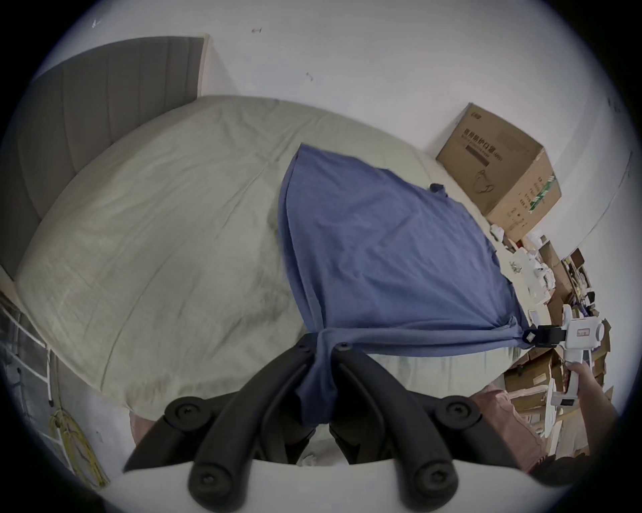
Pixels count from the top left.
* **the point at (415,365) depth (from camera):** 185 mm
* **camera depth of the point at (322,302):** 186 mm
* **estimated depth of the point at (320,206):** 277 mm
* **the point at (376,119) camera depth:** 865 mm
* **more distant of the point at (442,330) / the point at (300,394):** the point at (442,330)
